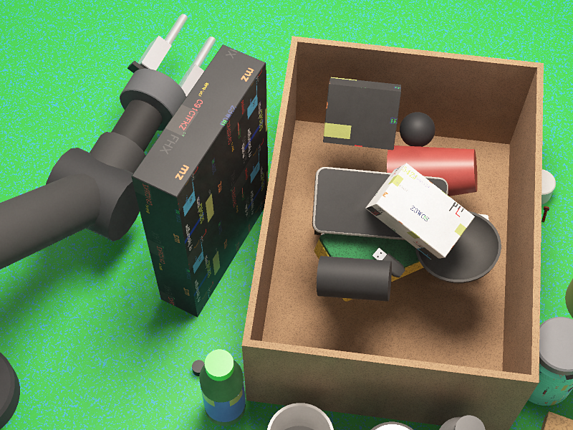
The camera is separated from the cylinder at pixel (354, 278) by 110 centimetres.
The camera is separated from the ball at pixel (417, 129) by 124 centimetres.
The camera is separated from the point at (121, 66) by 144 centimetres.
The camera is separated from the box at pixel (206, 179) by 106 centimetres.
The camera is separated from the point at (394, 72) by 127 centimetres.
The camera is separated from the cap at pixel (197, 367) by 121 centimetres.
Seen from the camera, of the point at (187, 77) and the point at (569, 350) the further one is the point at (187, 77).
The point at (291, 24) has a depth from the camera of 147 centimetres.
